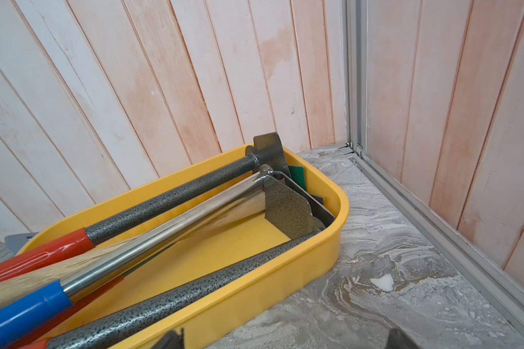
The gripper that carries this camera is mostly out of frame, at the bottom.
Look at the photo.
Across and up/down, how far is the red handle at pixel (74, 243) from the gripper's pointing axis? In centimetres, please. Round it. Move the gripper 23 centimetres left and 6 centimetres down.
